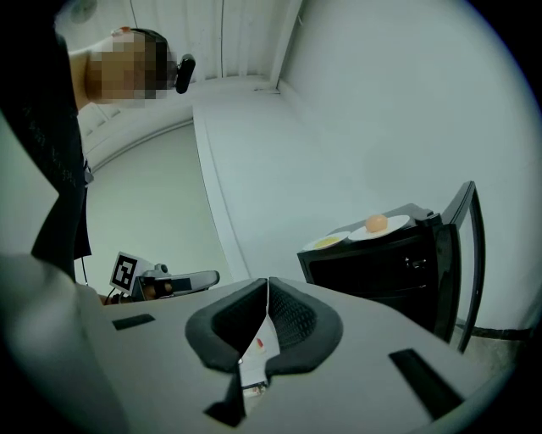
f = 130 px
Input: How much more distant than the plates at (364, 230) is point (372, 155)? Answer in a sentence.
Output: The range offset of point (372, 155) beyond the plates at (364, 230) is 38.2 centimeters.
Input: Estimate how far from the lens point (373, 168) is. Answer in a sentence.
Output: The distance between the lens and point (373, 168) is 70.5 centimeters.
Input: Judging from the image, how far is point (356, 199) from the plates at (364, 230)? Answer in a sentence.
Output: Measured point to point, point (356, 199) and the plates at (364, 230) are 74.6 centimeters apart.
